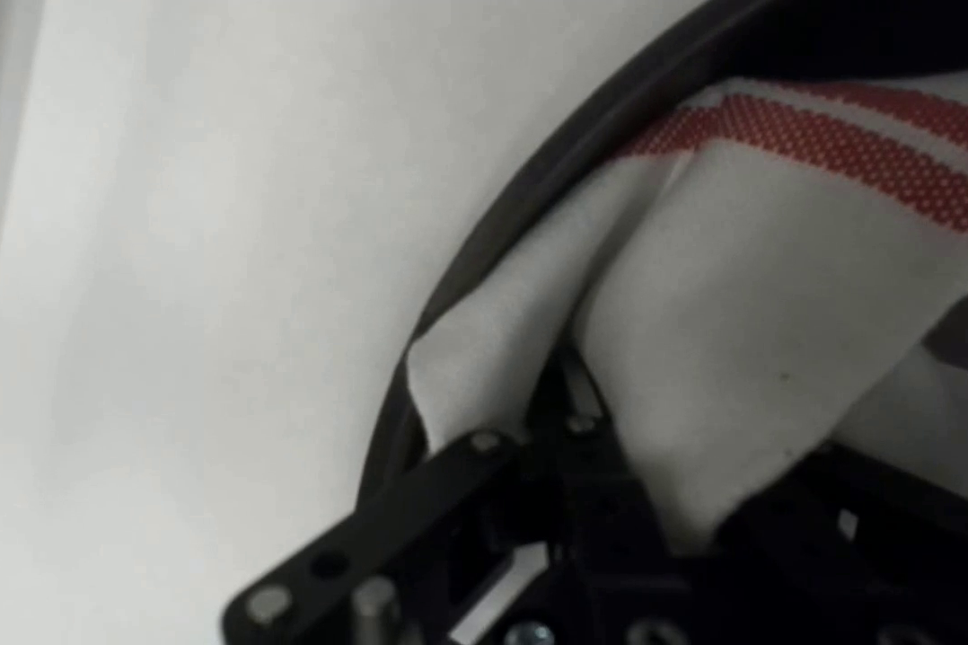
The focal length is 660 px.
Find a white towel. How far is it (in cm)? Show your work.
Pixel: (758, 255)
Endpoints: (639, 137), (865, 391)
Size in the image = √((865 − 639)² + (391 − 137)²) = 340 px
Actual size ≈ 6.8 cm
Depth = focal length × actual size / size in the image = 660 × 6.8 / 340 = 13.2 cm
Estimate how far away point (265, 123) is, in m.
0.183
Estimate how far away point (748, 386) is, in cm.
12.0
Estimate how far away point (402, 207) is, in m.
0.185
